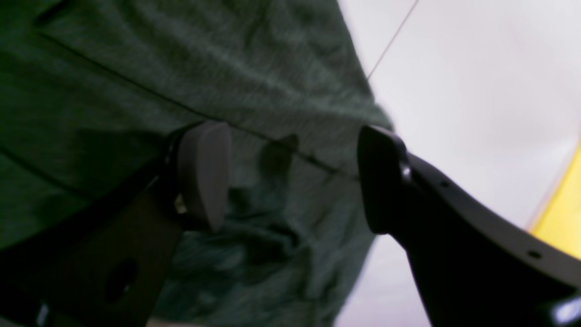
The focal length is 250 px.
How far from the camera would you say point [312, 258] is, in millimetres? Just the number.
221
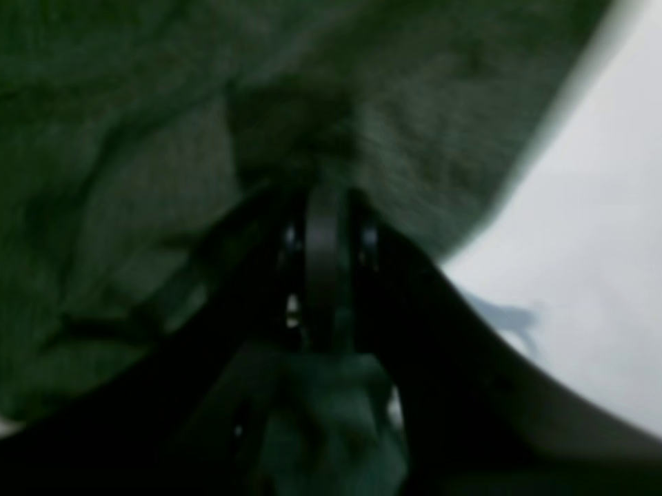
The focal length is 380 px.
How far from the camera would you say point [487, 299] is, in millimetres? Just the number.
146
